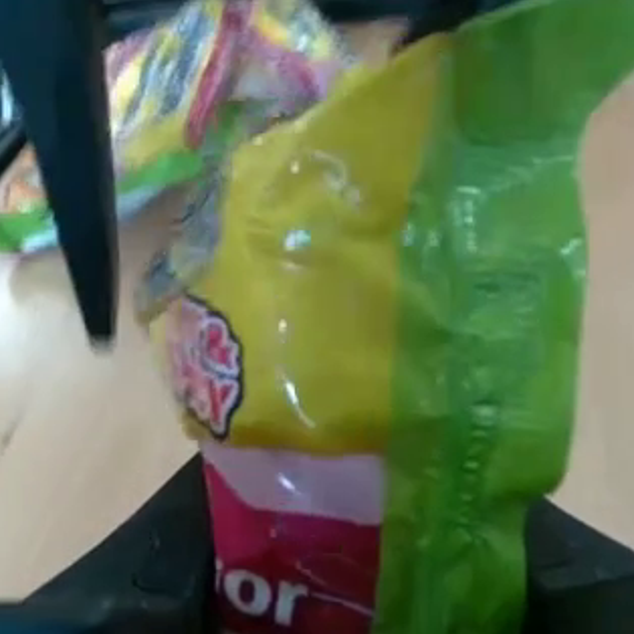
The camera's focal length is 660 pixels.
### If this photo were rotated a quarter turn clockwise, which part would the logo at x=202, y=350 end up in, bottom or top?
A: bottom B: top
B

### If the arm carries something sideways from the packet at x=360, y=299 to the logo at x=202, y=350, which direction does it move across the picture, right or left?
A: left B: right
A

